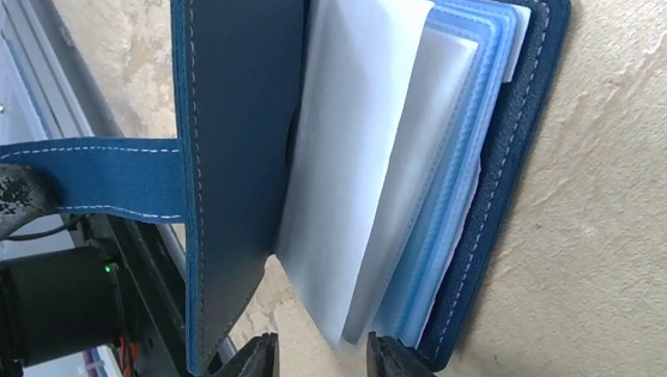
**Question:** How much distance separates the camera from the spot at [65, 180]? A rough figure will do.
**Answer:** About 14 centimetres from the camera.

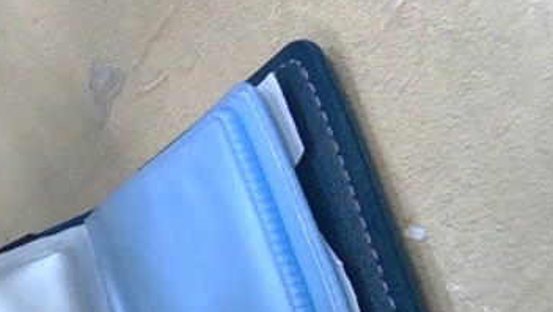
**Question:** How much distance separates the camera from the spot at [365, 115]? A rough figure will do.
**Answer:** About 13 centimetres from the camera.

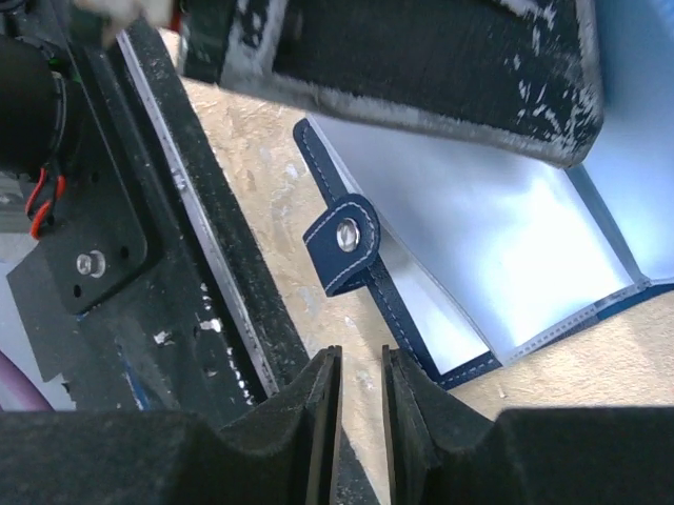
**Question:** How much distance separates the camera from the spot at [86, 341]? A rough figure will do.
**Answer:** About 24 centimetres from the camera.

